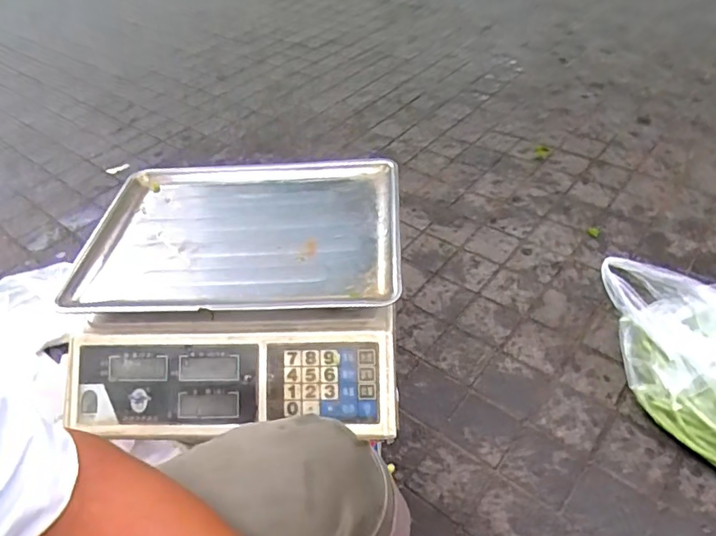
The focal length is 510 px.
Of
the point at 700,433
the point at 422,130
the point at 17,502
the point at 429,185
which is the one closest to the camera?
the point at 17,502

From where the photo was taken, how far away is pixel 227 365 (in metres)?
0.49

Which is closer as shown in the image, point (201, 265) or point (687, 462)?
point (201, 265)

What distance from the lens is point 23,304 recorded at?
3.418 feet

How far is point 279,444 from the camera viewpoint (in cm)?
32.2

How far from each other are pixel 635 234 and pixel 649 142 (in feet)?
1.39

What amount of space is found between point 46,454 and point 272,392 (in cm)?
23.8

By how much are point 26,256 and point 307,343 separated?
1.17 meters

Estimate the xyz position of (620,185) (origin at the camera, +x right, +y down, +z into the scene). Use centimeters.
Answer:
(69.0, -21.7, 132.9)

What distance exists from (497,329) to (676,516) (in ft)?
1.33

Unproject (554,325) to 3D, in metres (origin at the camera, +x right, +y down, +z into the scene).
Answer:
(0.387, 0.113, 0.998)

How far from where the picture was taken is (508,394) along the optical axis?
0.90 m

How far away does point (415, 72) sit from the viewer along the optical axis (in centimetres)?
179.1

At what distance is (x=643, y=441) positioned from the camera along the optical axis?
32.23 inches

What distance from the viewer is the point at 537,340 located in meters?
0.98

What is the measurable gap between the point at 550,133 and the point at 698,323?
0.80m

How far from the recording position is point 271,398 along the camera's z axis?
47.9 centimetres

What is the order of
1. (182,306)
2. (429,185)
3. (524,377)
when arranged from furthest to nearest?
(429,185)
(524,377)
(182,306)

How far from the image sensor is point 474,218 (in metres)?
1.24

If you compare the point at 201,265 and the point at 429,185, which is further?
the point at 429,185

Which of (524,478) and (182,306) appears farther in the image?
(524,478)

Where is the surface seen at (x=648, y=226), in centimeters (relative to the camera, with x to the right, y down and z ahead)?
(68.6, -9.7, 119.5)

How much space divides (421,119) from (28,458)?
4.929ft
